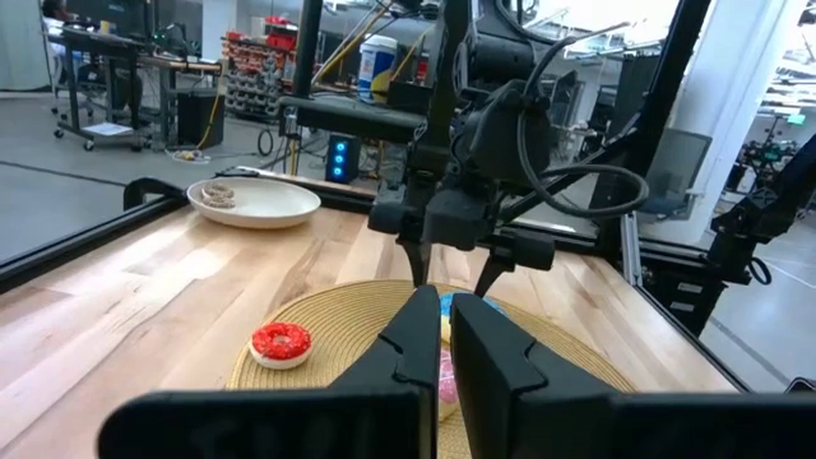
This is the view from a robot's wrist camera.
With the camera unmoved, the horizontal direction the white plate at pixel (276,204) must move in to be centred is right.
Vertical direction of the red donut from the white plate at pixel (276,204) in the frame: down
Compared with the white plate at pixel (276,204), the red donut is, in distance from the camera, closer.
